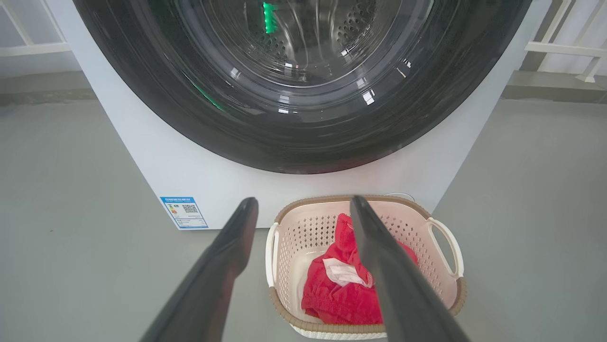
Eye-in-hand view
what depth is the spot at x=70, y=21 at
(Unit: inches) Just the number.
9.5

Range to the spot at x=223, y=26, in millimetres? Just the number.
296

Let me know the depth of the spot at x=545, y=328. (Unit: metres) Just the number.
0.380

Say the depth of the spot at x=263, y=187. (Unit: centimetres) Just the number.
43.5

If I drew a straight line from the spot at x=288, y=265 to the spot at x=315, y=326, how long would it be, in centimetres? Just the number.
15.5

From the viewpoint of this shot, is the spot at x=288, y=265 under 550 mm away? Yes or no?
Yes.

